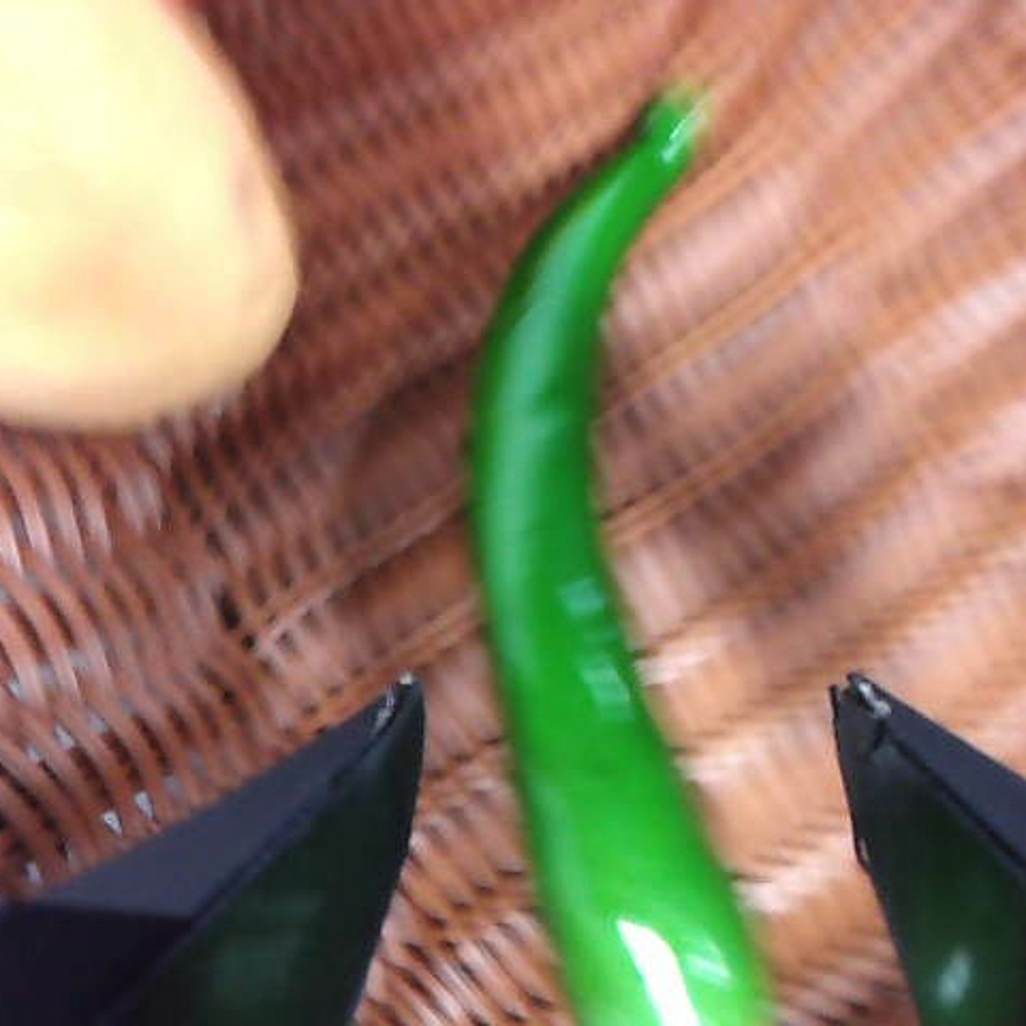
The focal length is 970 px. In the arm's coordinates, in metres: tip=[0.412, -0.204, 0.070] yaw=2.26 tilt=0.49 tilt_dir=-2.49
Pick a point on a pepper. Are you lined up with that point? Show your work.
Pepper: at (640, 898)
Where the gripper would land: (631, 701)
Gap right in the image ≈ 0.001 m
Gap up in the image ≈ -0.029 m
Image right, in the arm's axes = (cos(yaw), sin(yaw)) = (cos(2.26), sin(2.26)) = (-0.636, 0.772)
Image up, in the arm's axes = (-sin(yaw), cos(yaw)) = (-0.772, -0.636)
Move = gap right × image right + gap up × image up = 0.001 × (-0.636, 0.772) + (-0.029) × (-0.772, -0.636) = (0.022, 0.019) m
Target = tip + move = (0.412, -0.204) + (0.022, 0.019) = (0.434, -0.185) m
Length of the move = √(0.022² + 0.019²) = 0.029 m
Lined up (within 0.02 m)? 0.029 ≥ 0.02, so no
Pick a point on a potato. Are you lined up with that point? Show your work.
Potato: at (116, 240)
Where the gripper would land: (631, 701)
Gap right in the image ≈ -0.069 m
Gap up in the image ≈ 0.064 m
Image right, in the arm's axes = (cos(yaw), sin(yaw)) = (cos(2.26), sin(2.26)) = (-0.636, 0.772)
Image up, in the arm's axes = (-sin(yaw), cos(yaw)) = (-0.772, -0.636)
Move = gap right × image right + gap up × image up = -0.069 × (-0.636, 0.772) + 0.064 × (-0.772, -0.636) = (-0.006, -0.094) m
Target = tip + move = (0.412, -0.204) + (-0.006, -0.094) = (0.406, -0.298) m
Length of the move = √((-0.006)² + (-0.094)²) = 0.094 m
Lined up (within 0.02 m)? 0.094 ≥ 0.02, so no
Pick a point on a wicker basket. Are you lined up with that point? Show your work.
Wicker basket: at (952, 428)
Where the gripper would land: (631, 701)
Gap right in the image ≈ 0.061 m
Gap up in the image ≈ 0.049 m
Image right, in the arm's axes = (cos(yaw), sin(yaw)) = (cos(2.26), sin(2.26)) = (-0.636, 0.772)
Image up, in the arm's axes = (-sin(yaw), cos(yaw)) = (-0.772, -0.636)
Move = gap right × image right + gap up × image up = 0.061 × (-0.636, 0.772) + 0.049 × (-0.772, -0.636) = (-0.077, 0.016) m
Target = tip + move = (0.412, -0.204) + (-0.077, 0.016) = (0.335, -0.188) m
Length of the move = √((-0.077)² + 0.016²) = 0.079 m
Lined up (within 0.02 m)? 0.079 ≥ 0.02, so no
